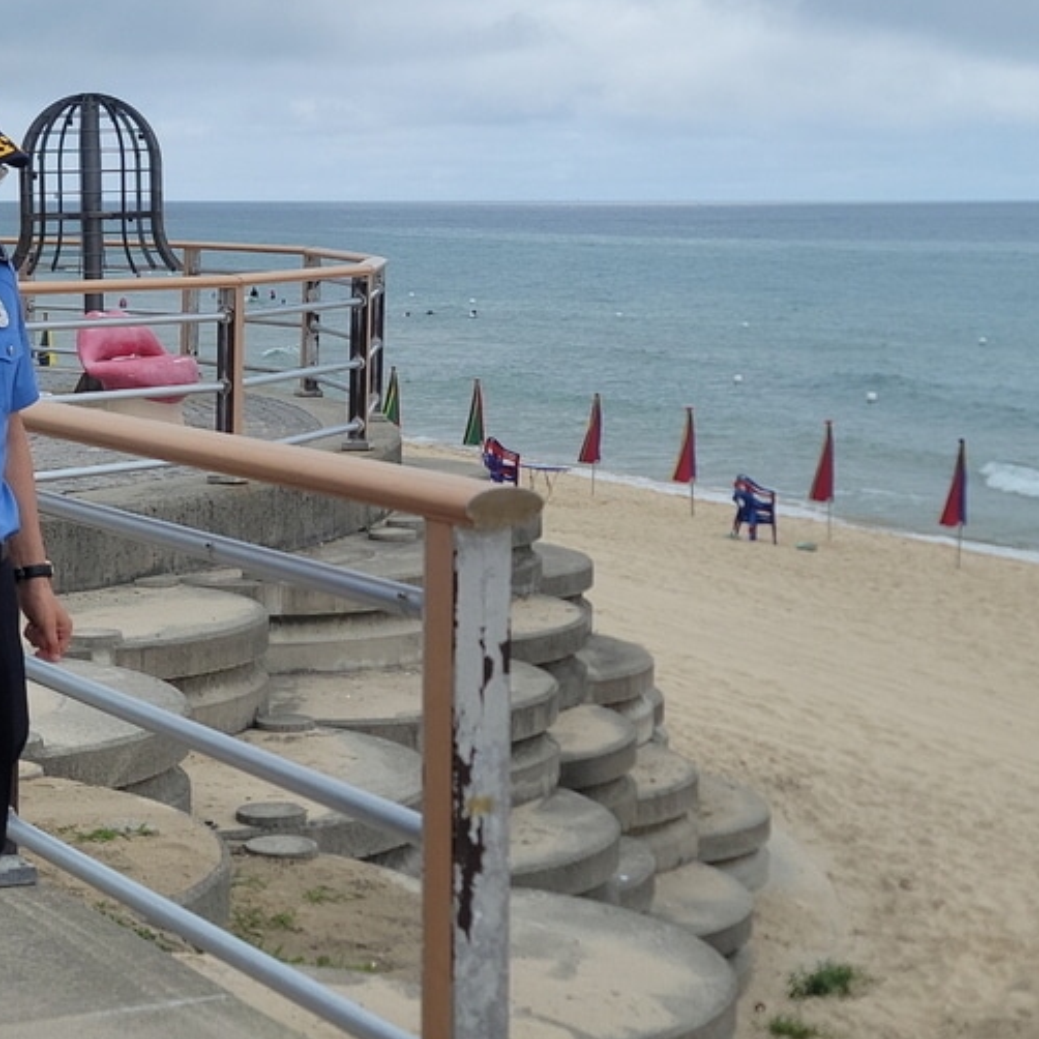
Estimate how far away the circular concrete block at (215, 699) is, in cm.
839.1
